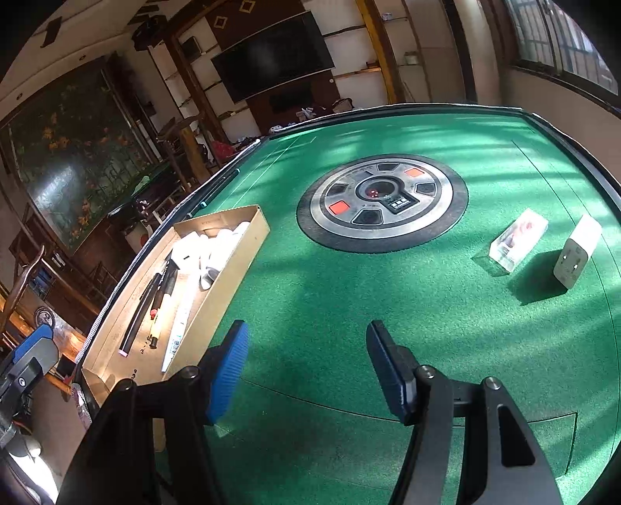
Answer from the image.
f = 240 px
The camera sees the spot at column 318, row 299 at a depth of 21.1 centimetres.
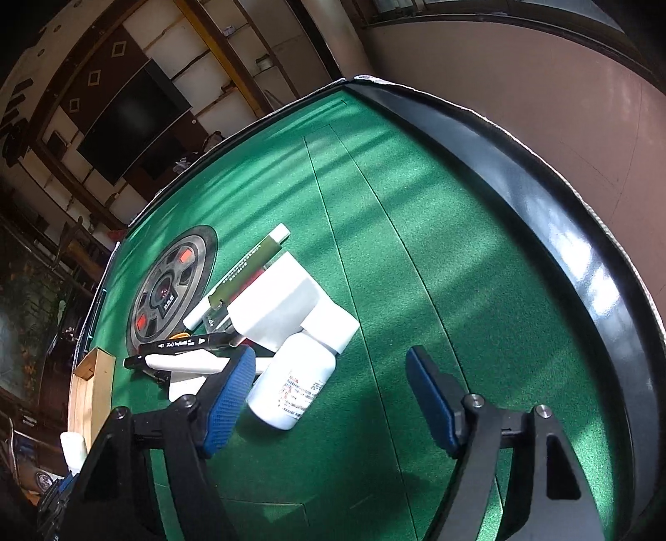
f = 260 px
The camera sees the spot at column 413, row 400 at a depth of 12.6 centimetres.
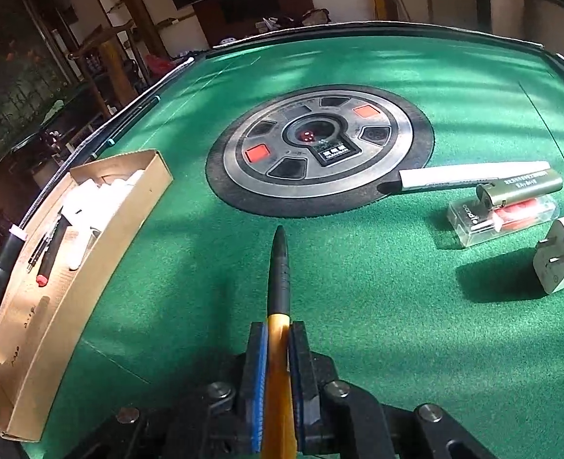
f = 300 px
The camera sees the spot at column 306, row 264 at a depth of 19.1 centimetres.
